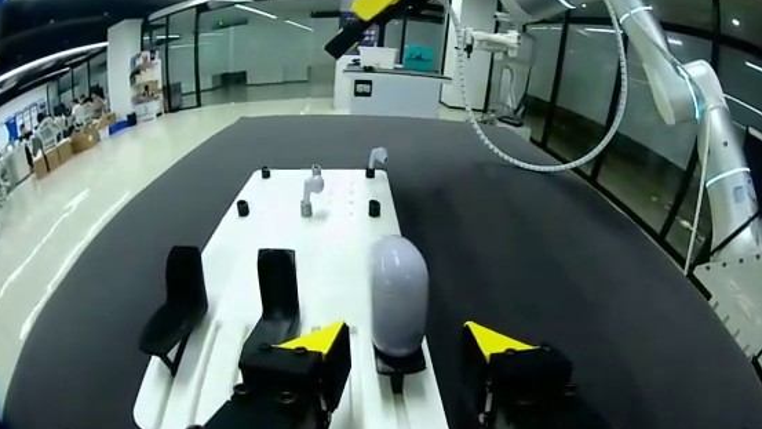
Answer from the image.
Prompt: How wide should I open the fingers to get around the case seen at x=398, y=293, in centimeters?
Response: around 2.0 centimeters

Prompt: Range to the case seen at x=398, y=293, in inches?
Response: around 4.0 inches

